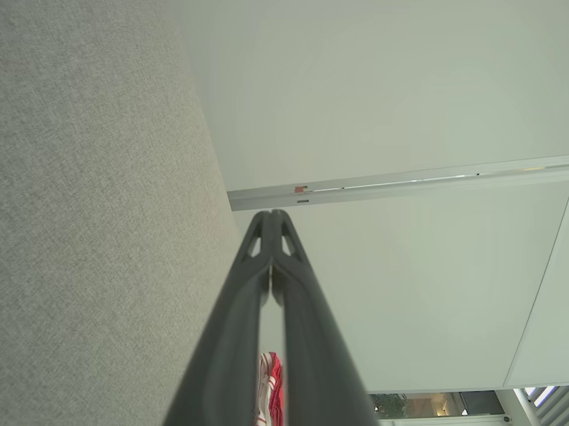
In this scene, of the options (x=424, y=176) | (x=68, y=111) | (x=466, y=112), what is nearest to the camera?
(x=68, y=111)

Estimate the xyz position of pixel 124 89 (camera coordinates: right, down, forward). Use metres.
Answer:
(-0.134, -0.104, 0.226)

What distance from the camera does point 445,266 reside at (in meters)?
0.930

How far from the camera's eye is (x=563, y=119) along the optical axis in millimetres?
698

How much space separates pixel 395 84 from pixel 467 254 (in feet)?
1.832

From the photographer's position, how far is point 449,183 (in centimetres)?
79.4

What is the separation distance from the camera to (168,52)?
30.9 cm

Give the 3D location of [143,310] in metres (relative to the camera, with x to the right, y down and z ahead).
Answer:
(-0.119, 0.083, 0.235)

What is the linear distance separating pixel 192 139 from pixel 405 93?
0.554 m

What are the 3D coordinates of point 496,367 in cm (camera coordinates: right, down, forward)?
(80.3, 58.7, 113.8)

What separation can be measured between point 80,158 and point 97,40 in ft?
0.316

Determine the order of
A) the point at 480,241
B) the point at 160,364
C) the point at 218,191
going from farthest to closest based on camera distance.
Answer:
the point at 480,241 > the point at 218,191 > the point at 160,364

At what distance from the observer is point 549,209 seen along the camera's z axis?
0.813 meters

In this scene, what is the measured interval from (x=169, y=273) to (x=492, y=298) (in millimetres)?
1069

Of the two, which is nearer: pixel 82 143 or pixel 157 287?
pixel 82 143

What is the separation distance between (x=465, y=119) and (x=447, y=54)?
6.40 inches

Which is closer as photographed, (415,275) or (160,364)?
(160,364)

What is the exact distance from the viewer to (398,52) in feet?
2.121

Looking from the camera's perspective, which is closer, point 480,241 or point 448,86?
point 448,86

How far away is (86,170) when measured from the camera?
183 millimetres

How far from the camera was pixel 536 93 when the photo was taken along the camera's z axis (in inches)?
26.49

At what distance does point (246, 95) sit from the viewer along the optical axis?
0.706 metres

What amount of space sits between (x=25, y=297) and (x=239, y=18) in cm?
67.9
